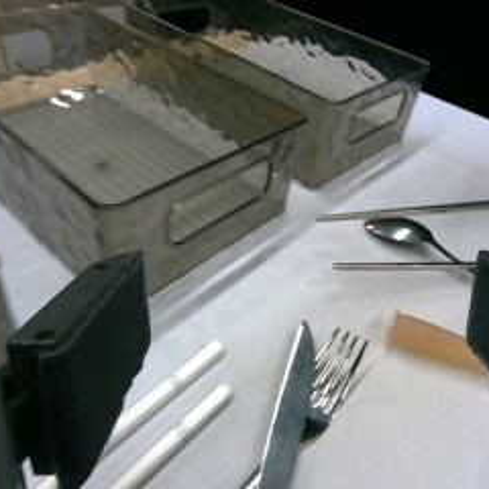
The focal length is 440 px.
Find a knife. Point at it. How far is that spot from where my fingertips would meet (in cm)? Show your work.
Where the fingertips would meet: at (312, 274), depth: about 11.4 cm
Knife: at (292, 404), depth: about 21.3 cm
Ahead = object depth - fingertip depth = 21.3 - 11.4 = 9.9 cm
Right of the fingertips: about -0.1 cm
Down from the fingertips: about 6.9 cm
Total distance = sqrt(ahead^2 + right^2 + down^2) = sqrt(9.9^2 + (-0.1)^2 + 6.9^2) = 12.1 cm
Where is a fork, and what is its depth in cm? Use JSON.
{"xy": [337, 361], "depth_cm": 24.2}
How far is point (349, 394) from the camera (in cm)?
22.9
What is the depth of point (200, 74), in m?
0.334
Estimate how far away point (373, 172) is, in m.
0.395
